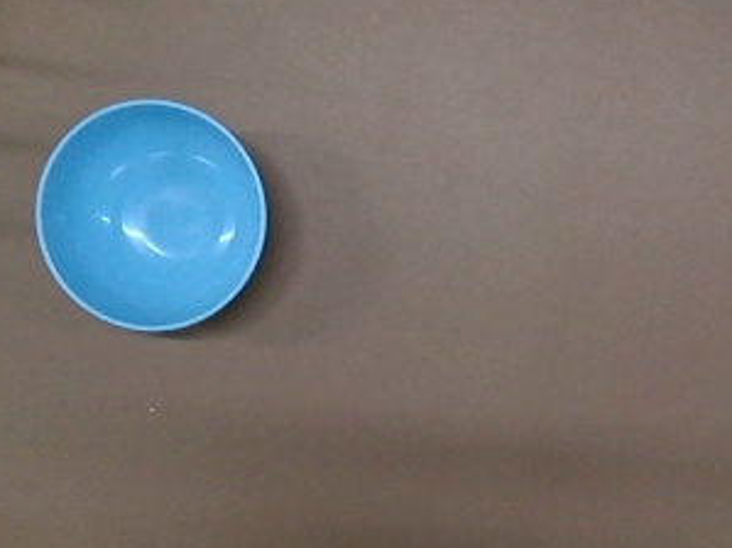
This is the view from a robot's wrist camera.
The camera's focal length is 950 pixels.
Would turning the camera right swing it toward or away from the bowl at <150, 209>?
away from
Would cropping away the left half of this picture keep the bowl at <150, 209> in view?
no
